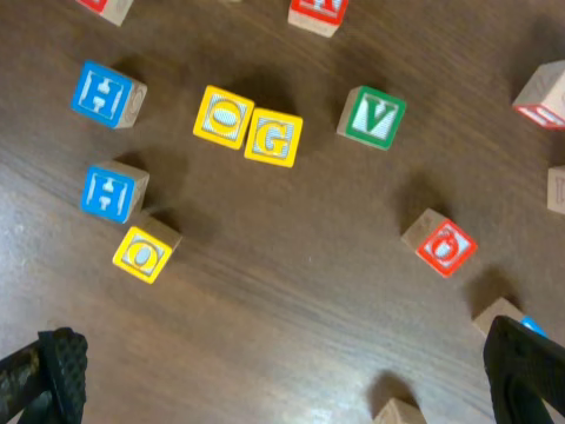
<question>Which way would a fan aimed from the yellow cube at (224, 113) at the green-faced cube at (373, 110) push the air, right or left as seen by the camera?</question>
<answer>Right</answer>
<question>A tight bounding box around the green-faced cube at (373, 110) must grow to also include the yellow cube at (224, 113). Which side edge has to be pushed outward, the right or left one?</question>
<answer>Left</answer>
